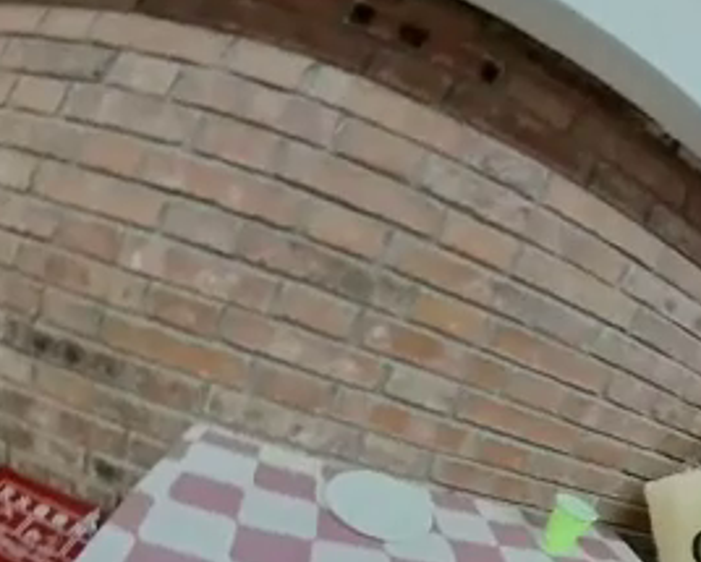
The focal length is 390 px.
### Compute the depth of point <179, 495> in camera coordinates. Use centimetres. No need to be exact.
roughly 41 cm

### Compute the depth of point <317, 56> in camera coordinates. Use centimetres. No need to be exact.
roughly 58 cm

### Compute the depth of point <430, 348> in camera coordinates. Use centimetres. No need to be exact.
roughly 58 cm

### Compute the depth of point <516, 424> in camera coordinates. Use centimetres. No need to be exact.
roughly 58 cm

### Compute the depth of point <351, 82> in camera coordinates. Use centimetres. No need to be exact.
roughly 58 cm

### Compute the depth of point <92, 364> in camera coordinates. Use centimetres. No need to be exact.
roughly 61 cm

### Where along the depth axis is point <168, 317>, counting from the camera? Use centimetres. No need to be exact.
roughly 60 cm

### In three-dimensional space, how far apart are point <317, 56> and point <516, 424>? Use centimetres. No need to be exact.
roughly 64 cm

